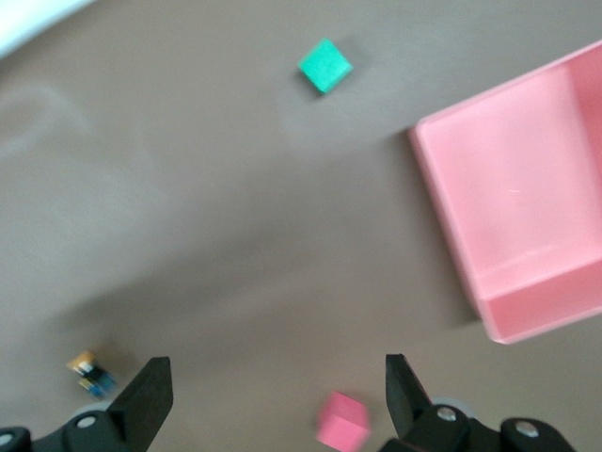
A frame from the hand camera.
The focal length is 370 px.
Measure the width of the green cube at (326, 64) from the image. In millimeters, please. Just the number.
54
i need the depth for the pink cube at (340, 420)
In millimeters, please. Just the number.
582
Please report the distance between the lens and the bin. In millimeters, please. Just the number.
548
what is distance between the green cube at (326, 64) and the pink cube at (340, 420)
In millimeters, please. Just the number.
535
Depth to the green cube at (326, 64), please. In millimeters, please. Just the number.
474
